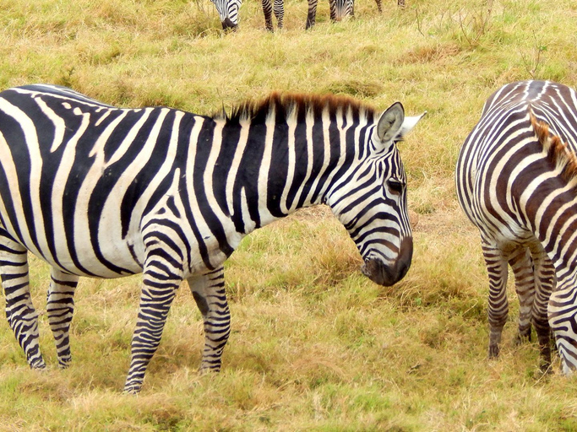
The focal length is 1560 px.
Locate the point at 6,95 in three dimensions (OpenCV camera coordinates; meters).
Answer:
(-1.78, -0.76, 9.86)

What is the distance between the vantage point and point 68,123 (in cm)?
935

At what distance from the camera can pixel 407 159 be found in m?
16.3

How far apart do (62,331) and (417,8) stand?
1621cm

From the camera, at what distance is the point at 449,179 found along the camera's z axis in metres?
15.9

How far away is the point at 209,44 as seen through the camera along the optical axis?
893 inches

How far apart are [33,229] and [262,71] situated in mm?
11287

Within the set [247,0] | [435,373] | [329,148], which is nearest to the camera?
[329,148]

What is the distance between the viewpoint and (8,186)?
30.5 ft

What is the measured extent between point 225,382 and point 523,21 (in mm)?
13767

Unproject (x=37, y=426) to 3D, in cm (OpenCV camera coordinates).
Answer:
(-136, 114, 845)

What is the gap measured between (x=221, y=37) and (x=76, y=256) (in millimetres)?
14578

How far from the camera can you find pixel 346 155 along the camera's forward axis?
8741 millimetres

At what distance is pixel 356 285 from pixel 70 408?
436 centimetres

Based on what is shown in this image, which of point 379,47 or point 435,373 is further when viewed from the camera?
point 379,47

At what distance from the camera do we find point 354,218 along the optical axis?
8757 millimetres

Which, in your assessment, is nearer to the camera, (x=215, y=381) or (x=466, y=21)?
(x=215, y=381)

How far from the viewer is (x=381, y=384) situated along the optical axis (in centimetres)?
1005

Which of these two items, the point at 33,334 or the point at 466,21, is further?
the point at 466,21

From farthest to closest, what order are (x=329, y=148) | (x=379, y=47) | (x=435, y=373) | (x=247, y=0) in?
(x=247, y=0) → (x=379, y=47) → (x=435, y=373) → (x=329, y=148)

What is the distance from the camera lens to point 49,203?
9.12 meters

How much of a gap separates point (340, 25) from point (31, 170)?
52.2 feet

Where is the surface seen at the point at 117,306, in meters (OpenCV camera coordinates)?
(-1.35, 0.72, 12.32)
